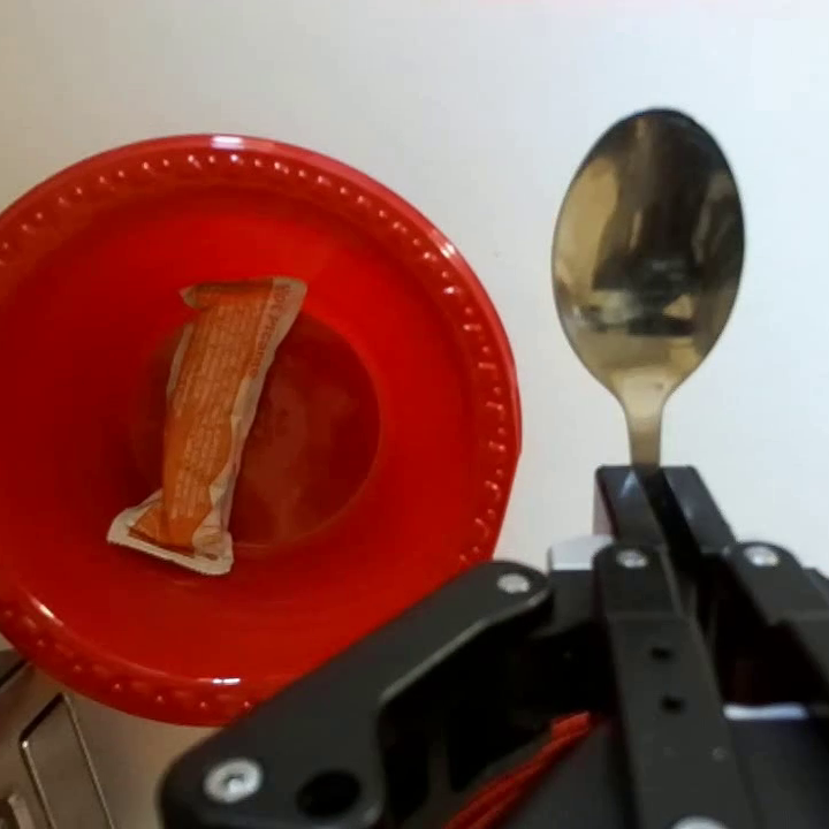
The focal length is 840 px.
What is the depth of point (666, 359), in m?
0.172
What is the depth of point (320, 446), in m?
0.261
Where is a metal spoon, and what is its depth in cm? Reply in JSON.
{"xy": [647, 242], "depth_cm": 16.8}
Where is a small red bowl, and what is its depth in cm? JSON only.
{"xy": [36, 380], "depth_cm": 21.9}
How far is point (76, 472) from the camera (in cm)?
23.7
